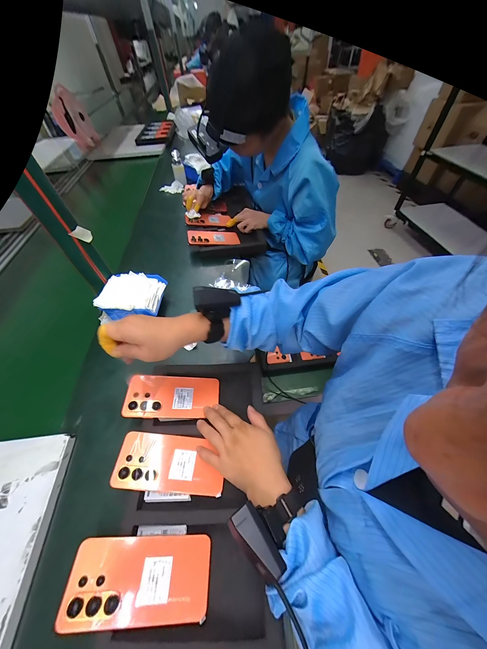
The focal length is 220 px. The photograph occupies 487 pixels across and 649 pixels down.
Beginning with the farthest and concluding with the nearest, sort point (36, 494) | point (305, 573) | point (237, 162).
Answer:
point (237, 162) → point (36, 494) → point (305, 573)

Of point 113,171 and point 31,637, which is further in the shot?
point 113,171

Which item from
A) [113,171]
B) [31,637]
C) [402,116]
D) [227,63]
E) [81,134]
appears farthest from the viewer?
[402,116]

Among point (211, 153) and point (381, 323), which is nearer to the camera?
point (381, 323)

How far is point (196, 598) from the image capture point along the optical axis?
0.908 ft

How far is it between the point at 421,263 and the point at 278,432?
20.67 inches

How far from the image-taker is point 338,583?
0.673 ft

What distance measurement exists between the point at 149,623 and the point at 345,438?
31.7cm

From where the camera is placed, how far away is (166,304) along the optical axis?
0.593 meters

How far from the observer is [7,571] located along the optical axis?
0.954 ft

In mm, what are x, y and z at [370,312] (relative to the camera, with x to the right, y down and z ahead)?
(142, -14, 247)

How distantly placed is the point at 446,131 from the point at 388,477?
1.607 m

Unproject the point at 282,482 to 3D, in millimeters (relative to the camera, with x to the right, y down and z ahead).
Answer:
(52, 213, 298)

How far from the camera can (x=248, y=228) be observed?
2.436ft

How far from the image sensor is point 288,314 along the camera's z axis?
329mm

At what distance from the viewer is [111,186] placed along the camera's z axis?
141.2cm

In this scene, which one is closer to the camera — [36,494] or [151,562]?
[151,562]

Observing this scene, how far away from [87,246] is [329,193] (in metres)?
0.675

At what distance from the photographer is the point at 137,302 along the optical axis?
1.668ft

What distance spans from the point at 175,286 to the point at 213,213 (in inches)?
13.42

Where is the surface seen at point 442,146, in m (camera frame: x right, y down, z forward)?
(1.064, -0.953, 1.179)

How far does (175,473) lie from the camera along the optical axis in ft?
1.140

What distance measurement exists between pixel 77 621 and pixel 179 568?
0.111 meters
